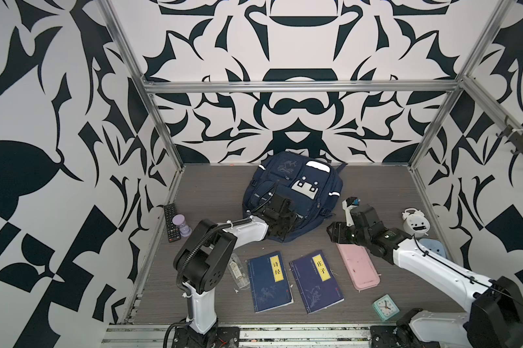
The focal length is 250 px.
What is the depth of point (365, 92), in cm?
100.4
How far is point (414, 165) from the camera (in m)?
1.268
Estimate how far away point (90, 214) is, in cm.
71.0
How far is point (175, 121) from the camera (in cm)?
109.0
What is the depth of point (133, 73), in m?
0.893
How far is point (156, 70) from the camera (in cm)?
92.3
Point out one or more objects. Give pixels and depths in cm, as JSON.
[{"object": "black remote control", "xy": [170, 209], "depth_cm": 104.0}, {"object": "green square alarm clock", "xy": [385, 306], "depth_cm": 80.4}, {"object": "small purple bottle", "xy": [179, 220], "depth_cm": 92.2}]
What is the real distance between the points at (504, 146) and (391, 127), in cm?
43.9
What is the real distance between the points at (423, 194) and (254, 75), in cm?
93.7
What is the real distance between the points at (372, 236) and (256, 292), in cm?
44.2
